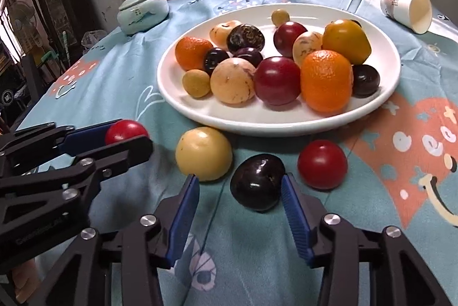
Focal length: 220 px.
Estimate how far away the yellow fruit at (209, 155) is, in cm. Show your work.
Physical size ≈ 3.8 cm
Opposite edges: (178, 141), (231, 166)
Size in the image = √((231 − 178)² + (166 − 141)²) = 59 px
Distance from the camera = focal length × physical size ÷ size in the image = 220 × 3.8 ÷ 59 = 14.2 cm
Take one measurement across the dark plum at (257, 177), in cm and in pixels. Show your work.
Physical size ≈ 3.4 cm
Opposite edges: (250, 209), (263, 153)
Size in the image = √((263 − 250)² + (209 − 153)²) = 57 px
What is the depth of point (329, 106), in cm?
14.5
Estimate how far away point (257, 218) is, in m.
0.123
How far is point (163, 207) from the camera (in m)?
0.085
